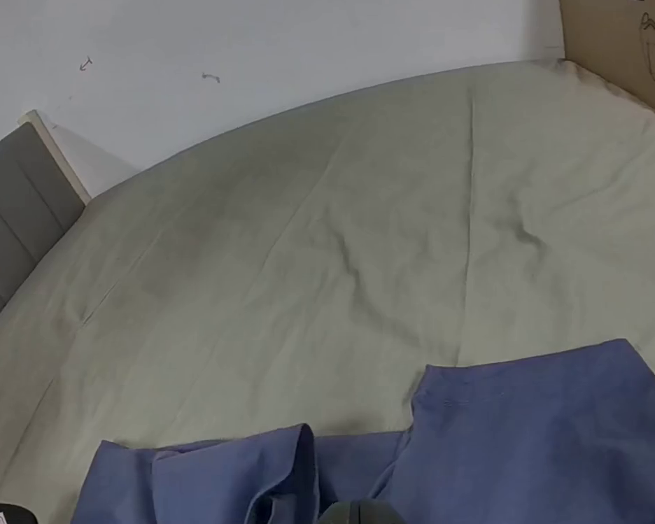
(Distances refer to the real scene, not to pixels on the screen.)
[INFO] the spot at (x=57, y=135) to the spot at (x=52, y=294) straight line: 740 millimeters
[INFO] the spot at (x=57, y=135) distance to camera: 1099 millimeters
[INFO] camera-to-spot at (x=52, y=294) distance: 666 millimeters
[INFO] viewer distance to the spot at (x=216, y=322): 394 millimeters
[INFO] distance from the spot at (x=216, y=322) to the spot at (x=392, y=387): 207 millimeters
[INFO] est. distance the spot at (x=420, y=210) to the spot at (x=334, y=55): 719 millimeters
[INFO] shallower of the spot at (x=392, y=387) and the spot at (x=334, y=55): The spot at (x=392, y=387)
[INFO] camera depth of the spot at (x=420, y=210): 429 millimeters
